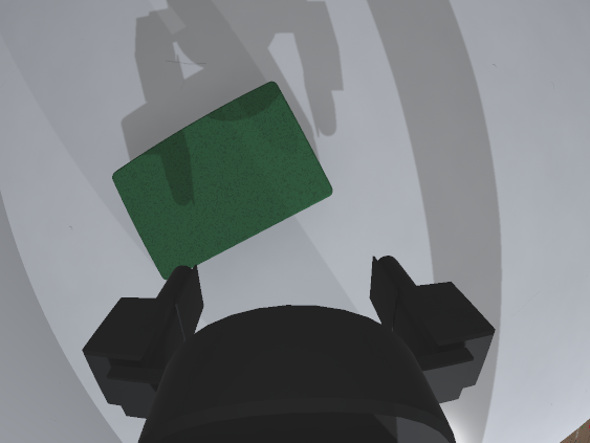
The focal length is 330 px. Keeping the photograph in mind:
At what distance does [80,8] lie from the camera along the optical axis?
187 millimetres

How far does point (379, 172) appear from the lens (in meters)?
0.209

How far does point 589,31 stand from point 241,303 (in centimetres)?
42.8

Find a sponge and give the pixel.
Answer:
(221, 180)

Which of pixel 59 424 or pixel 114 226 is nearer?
pixel 114 226

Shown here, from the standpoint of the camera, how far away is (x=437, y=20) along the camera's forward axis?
198 millimetres

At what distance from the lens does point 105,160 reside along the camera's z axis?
203 millimetres

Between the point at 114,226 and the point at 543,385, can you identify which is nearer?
the point at 114,226

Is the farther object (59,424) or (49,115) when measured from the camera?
(59,424)

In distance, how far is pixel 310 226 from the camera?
212 mm

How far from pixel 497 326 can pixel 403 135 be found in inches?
6.85

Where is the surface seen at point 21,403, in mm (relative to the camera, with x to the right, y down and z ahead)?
(-460, 309, 351)

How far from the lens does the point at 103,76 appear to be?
7.69 inches

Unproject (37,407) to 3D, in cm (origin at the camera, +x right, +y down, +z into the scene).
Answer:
(-45.2, 33.0, 38.0)

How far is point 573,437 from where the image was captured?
108.6 cm

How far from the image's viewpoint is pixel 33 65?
0.624 ft

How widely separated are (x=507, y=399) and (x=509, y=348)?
6.4 centimetres

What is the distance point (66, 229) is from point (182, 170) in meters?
0.122
